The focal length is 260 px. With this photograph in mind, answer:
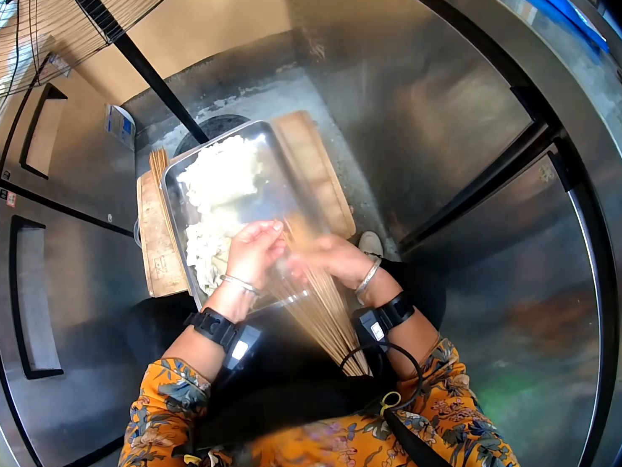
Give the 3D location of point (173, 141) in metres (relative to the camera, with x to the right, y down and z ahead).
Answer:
(-0.626, -0.436, 1.022)

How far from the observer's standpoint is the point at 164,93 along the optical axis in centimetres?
56.2

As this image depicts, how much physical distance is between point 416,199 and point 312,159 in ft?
0.771

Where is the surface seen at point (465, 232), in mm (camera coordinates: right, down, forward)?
(320, -4, 465)

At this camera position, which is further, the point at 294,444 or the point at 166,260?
the point at 166,260

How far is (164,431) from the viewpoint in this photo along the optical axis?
0.586ft

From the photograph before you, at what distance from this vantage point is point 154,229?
540 millimetres

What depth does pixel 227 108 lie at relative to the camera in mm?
1053

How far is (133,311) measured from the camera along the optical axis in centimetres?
43.2

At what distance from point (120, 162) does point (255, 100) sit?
665 millimetres

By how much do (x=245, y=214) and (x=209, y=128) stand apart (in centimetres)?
65.8

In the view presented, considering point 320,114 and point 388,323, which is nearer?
point 388,323

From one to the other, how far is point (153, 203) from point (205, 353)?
1.446 ft

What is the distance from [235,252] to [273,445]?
25.8 cm

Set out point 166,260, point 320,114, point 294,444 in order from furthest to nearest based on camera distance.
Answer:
point 320,114, point 166,260, point 294,444

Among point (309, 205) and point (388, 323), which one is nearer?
point (388, 323)

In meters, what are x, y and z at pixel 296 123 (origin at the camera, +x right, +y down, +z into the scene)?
(-0.031, -0.259, 0.573)

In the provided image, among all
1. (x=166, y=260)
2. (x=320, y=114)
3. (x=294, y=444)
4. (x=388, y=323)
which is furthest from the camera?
(x=320, y=114)

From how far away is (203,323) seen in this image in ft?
0.964

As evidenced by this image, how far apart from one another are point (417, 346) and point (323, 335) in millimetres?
145

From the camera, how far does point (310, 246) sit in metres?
0.381

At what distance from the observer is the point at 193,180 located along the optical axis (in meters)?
0.483

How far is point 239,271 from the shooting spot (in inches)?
13.22
